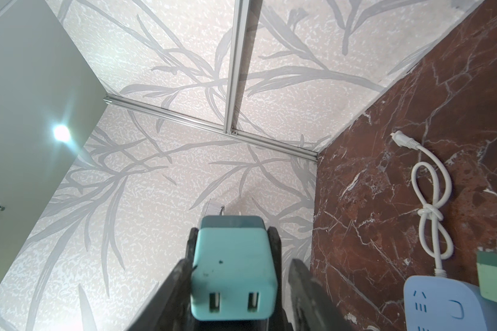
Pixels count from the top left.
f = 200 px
**Question:** Measure how far the teal plug at (235, 283) is from the gripper's fingertips.
**Answer:** 0.6 centimeters from the fingertips.

